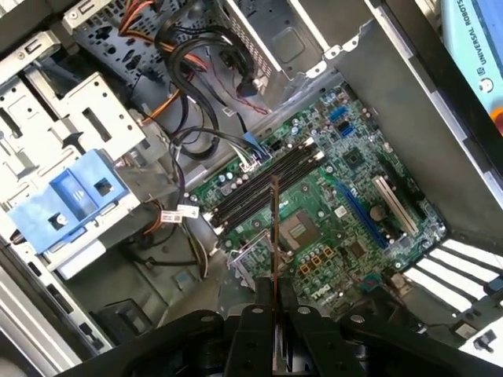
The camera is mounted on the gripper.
Question: Is the motherboard @ <357, 217> sitting left or right of the blue plastic drive latch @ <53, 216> in the photo?
Answer: right

Question: Which is it for the motherboard @ <357, 217> to reach the blue plastic drive latch: farther from the camera, or closer to it?
Answer: closer

Question: So the gripper opens to 7 centimetres. Is the blue plastic drive latch too wide for it?
Answer: No.

